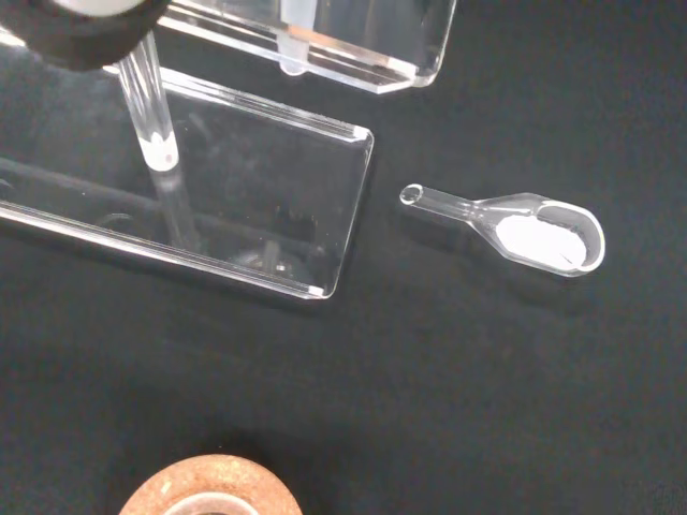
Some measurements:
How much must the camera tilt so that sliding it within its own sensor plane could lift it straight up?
about 71°
